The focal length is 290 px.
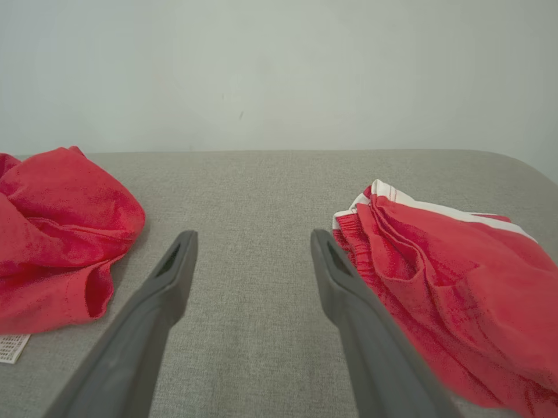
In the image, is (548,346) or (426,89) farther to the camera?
(426,89)

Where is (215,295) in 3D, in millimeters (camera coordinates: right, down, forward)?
(-46, 63, 205)

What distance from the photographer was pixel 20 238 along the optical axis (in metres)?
0.18

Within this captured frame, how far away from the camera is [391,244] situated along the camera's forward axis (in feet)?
0.61

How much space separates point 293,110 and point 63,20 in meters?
0.43

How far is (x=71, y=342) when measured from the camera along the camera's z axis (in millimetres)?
179

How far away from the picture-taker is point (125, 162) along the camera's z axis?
1.258 feet

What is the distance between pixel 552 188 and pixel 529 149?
0.27m

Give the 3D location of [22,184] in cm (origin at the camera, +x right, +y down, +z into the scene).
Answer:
(-19.4, -1.8, 19.9)

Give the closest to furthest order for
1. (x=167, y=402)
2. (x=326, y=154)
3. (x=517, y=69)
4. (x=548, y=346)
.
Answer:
(x=548, y=346)
(x=167, y=402)
(x=326, y=154)
(x=517, y=69)

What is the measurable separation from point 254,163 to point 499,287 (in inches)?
11.04

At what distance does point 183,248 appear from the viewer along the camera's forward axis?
0.09 metres

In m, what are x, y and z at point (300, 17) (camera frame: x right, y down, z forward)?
(0.033, -0.301, 0.440)

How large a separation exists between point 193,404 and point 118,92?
1.828ft

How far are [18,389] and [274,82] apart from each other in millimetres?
504

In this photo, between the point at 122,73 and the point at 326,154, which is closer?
the point at 326,154

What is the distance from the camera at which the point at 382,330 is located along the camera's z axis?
0.229ft

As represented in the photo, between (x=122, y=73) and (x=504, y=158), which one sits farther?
(x=122, y=73)

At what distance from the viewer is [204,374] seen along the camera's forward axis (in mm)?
168

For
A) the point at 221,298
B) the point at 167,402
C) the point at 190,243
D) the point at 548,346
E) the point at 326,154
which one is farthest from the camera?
the point at 326,154

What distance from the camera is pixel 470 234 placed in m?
0.21

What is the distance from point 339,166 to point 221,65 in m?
0.29

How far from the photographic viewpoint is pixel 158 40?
46.6 cm
